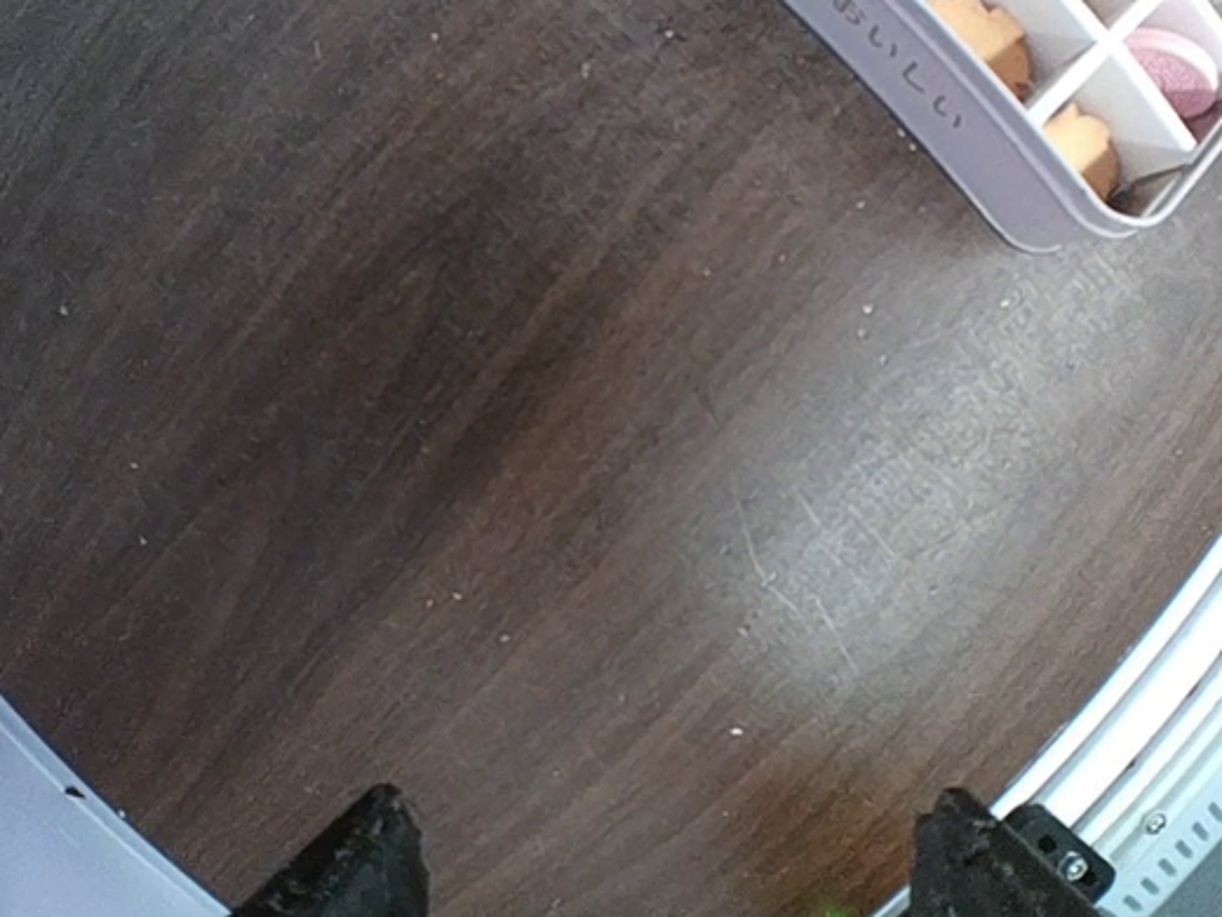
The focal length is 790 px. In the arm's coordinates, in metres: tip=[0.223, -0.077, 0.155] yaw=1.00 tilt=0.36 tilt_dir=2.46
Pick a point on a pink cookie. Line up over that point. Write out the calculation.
Pink cookie: at (1173, 59)
Going straight down, the gripper lands at: (650, 566)
Offset right in the picture ≈ 0.163 m
Offset up in the picture ≈ 0.161 m
Picture right, in the arm's axes = (cos(yaw), sin(yaw)) = (cos(1.00), sin(1.00)) = (0.540, 0.841)
Picture up, in the arm's axes = (-sin(yaw), cos(yaw)) = (-0.841, 0.540)
Move = offset right × picture right + offset up × picture up = 0.163 × (0.540, 0.841) + 0.161 × (-0.841, 0.540) = (-0.047, 0.224) m
New position = tip + move = (0.223, -0.077) + (-0.047, 0.224) = (0.176, 0.147) m
Length of the move = √((-0.047)² + 0.224²) = 0.229 m
Already lined up (within 0.02 m)? 0.229 ≥ 0.02, so no
